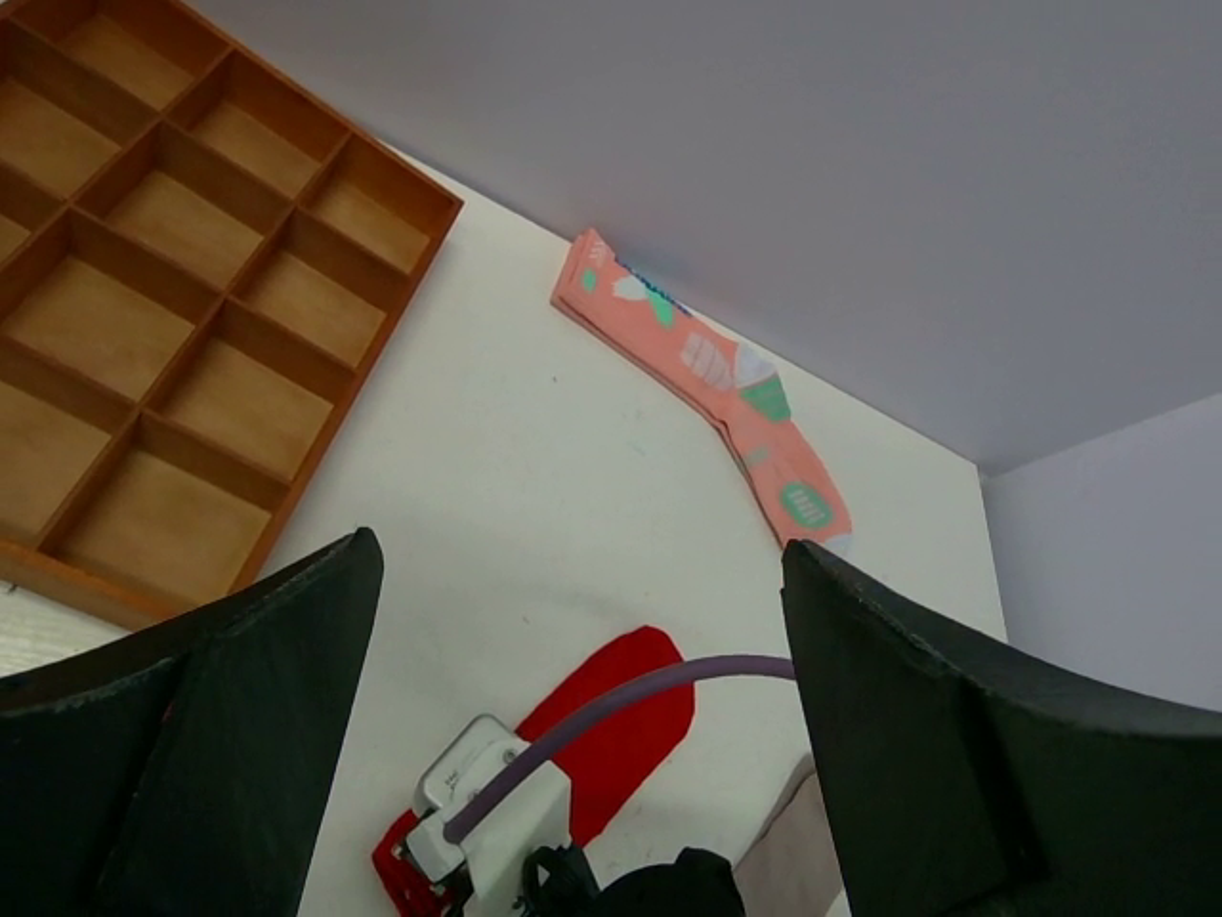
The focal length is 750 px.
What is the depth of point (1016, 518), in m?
0.92
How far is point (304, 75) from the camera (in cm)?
54.1
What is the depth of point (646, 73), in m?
0.51
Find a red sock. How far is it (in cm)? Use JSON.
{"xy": [613, 759], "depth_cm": 49.7}
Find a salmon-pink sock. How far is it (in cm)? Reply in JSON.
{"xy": [736, 390], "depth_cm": 69.3}
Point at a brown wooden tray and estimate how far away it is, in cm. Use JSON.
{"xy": [218, 249], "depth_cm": 47.1}
